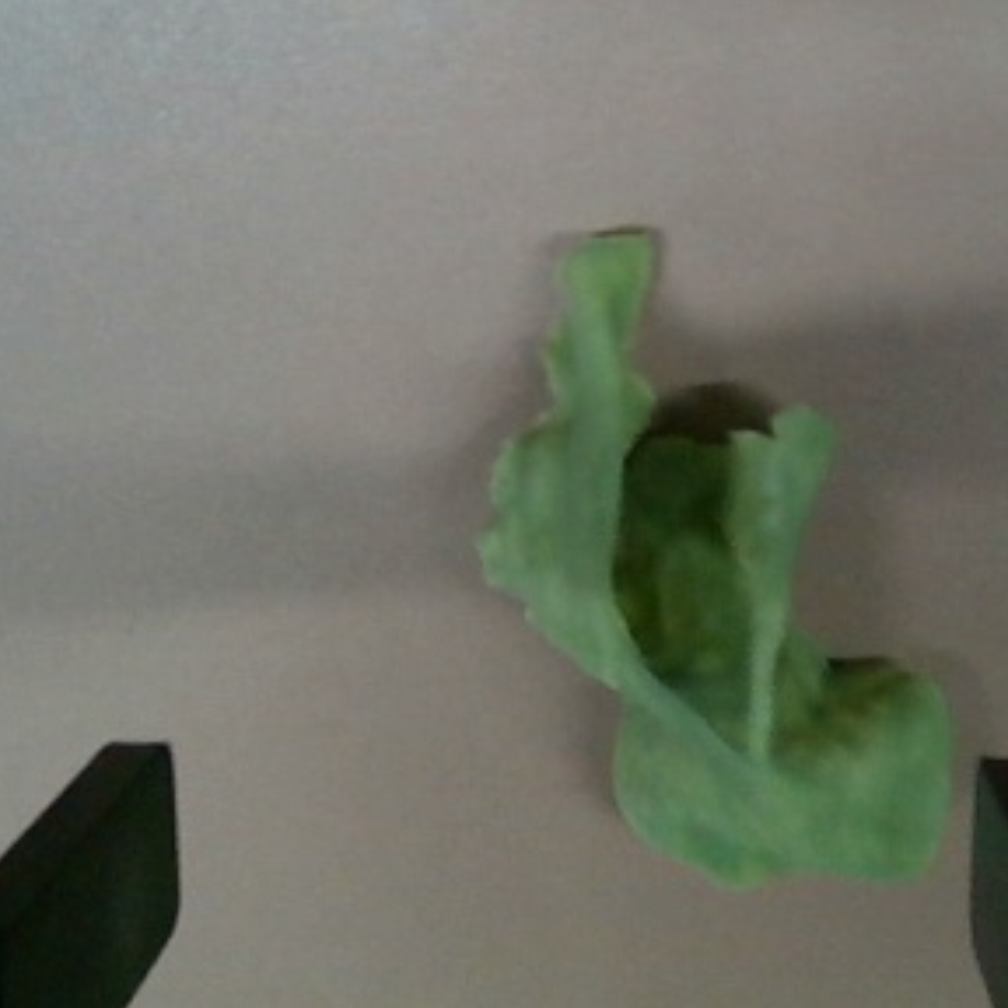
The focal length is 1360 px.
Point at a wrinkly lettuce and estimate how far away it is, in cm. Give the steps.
Pixel: (771, 757)
Opposite edges: (556, 322), (871, 876)
Apparent size = √((871 − 556)² + (876 − 322)²) = 637 px
Real size ≈ 11.6 cm
Distance from the camera = focal length × real size / apparent size = 1360 × 11.6 / 637 = 24.8 cm
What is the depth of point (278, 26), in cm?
23.6
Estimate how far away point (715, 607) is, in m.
0.238
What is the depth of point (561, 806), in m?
0.282
